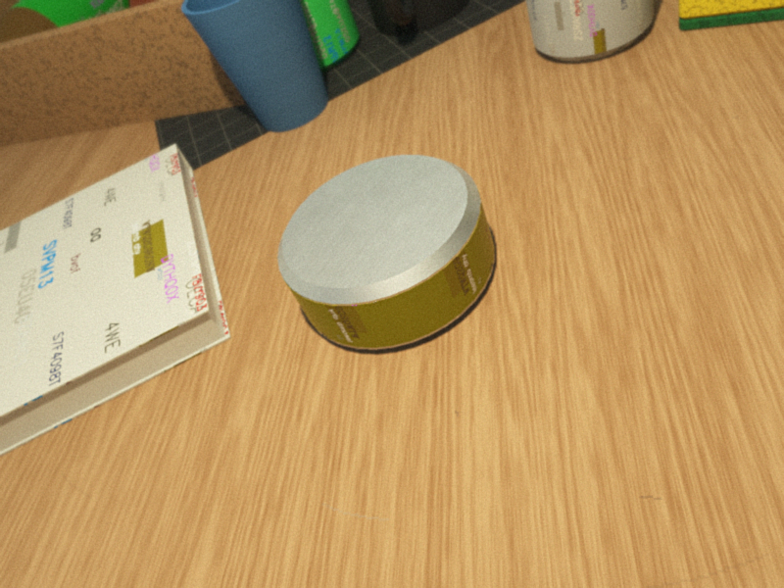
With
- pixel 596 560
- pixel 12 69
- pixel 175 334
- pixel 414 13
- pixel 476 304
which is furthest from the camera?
pixel 12 69

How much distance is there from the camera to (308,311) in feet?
0.80

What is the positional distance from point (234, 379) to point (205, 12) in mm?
203

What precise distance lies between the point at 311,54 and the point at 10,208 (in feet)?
0.82

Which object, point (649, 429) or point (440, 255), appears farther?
point (440, 255)

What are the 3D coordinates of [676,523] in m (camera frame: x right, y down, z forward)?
(0.077, 0.062, 0.170)

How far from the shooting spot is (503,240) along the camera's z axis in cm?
26.5

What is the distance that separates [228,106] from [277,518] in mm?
324

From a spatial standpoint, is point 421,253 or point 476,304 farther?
point 476,304

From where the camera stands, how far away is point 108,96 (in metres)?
0.47

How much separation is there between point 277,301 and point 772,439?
0.645ft

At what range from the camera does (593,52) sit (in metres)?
0.33

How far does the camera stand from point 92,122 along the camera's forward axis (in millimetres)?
493

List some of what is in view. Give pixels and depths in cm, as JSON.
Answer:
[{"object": "can", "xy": [388, 251], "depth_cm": 22.9}]

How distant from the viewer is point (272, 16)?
0.34 metres

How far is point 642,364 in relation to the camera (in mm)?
205

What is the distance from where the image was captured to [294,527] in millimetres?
206

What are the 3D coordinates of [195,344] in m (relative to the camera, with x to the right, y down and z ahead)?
(-0.086, 0.022, 0.276)
